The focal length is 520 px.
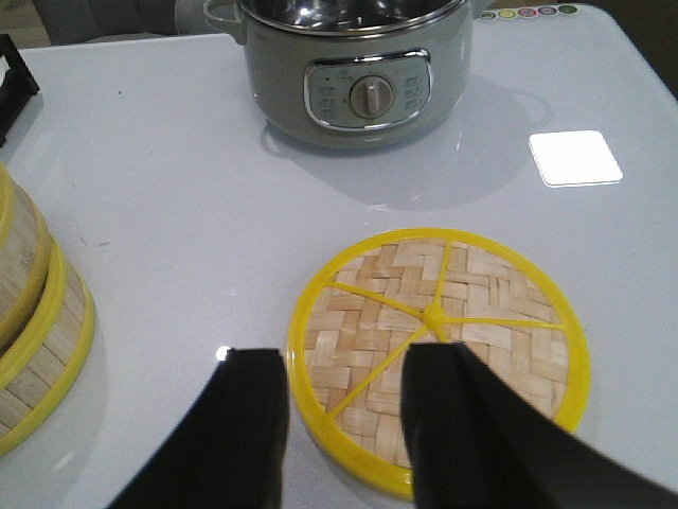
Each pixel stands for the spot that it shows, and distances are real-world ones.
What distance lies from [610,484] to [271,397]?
0.05 meters

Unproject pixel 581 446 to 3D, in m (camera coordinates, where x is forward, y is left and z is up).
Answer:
(0.072, -0.033, -0.028)

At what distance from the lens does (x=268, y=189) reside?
0.54 metres

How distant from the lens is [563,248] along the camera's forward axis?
1.524ft

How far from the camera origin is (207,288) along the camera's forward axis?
0.46m

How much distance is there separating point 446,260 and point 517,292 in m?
0.06

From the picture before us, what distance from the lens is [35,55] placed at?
0.75m

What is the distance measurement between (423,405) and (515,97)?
0.60 meters

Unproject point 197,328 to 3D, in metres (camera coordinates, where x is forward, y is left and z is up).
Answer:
(0.434, 0.115, -0.071)

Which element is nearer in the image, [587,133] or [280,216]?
[280,216]

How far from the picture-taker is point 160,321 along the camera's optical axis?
1.444 feet

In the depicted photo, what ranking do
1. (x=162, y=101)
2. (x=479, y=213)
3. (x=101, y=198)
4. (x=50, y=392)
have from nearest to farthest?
(x=50, y=392)
(x=479, y=213)
(x=101, y=198)
(x=162, y=101)

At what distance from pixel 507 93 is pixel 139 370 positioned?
0.50 m

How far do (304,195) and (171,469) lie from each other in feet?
1.53

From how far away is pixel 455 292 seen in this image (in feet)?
1.30

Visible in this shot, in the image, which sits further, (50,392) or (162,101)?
(162,101)

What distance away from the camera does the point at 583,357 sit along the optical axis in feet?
1.23

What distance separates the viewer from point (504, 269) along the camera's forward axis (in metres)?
0.42

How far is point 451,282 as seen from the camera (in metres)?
0.40

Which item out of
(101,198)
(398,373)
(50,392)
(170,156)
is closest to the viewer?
(398,373)

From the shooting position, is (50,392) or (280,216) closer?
(50,392)

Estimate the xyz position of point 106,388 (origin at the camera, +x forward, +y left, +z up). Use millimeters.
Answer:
(403, 176, -112)

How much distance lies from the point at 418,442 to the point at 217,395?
0.04m
